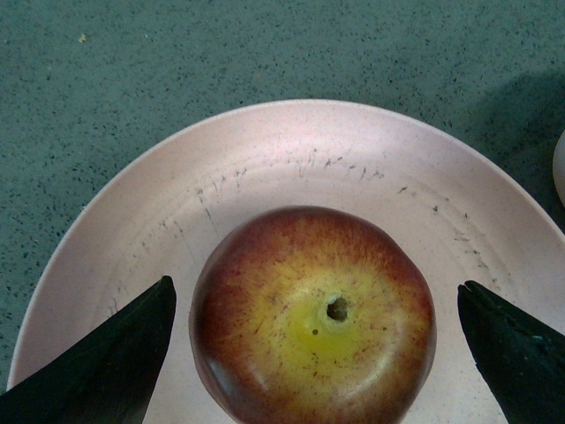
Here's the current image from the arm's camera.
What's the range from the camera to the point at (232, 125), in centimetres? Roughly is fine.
18 cm

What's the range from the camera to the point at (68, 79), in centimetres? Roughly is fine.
23 cm

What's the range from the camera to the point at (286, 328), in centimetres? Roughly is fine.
9 cm

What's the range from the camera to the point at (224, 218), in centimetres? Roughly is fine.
18 cm

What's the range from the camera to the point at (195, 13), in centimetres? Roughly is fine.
25 cm

